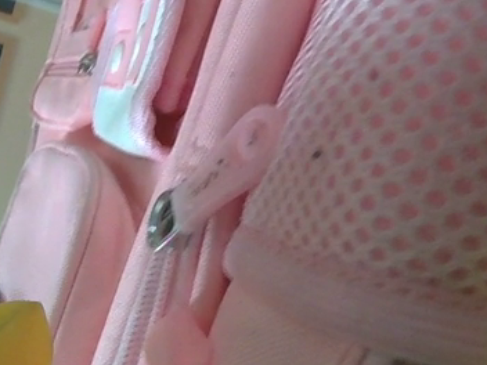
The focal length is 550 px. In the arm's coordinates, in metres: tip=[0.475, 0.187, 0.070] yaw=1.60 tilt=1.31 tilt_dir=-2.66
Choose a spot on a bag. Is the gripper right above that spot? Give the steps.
Bag: pixel (352, 0)
Where the gripper would land: (273, 326)
Offset right in the image ≈ 0.036 m
Offset up in the image ≈ 0.042 m
Image right, in the arm's axes = (cos(yaw), sin(yaw)) = (cos(1.60), sin(1.60)) = (-0.029, 1.000)
Image up, in the arm's axes = (-sin(yaw), cos(yaw)) = (-1.000, -0.029)
Move = offset right * image right + offset up * image up = 0.036 * (-0.029, 1.000) + 0.042 * (-1.000, -0.029) = (-0.043, 0.035) m
Goal = tip + move = (0.475, 0.187) + (-0.043, 0.035) = (0.432, 0.222) m
Length of the move = sqrt((-0.043)^2 + 0.035^2) = 0.055 m
Lined up (within 0.02 m)? 0.055 >= 0.02, so no
